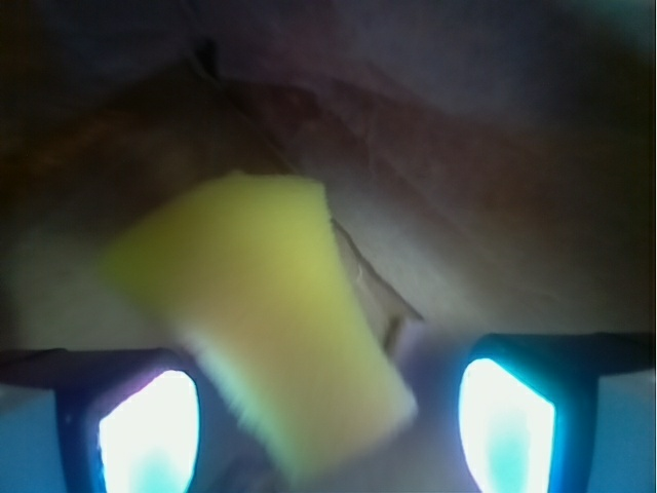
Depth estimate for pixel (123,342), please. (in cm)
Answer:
Pixel (123,342) appears at a camera distance of 8.4 centimetres.
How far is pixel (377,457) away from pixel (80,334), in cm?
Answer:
Going straight from pixel (377,457) to pixel (80,334) covers 8.3 centimetres.
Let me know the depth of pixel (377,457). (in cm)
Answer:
Pixel (377,457) lies at roughly 8.6 centimetres from the camera.
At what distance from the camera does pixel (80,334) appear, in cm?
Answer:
Measured from the camera, pixel (80,334) is 8.3 centimetres away.
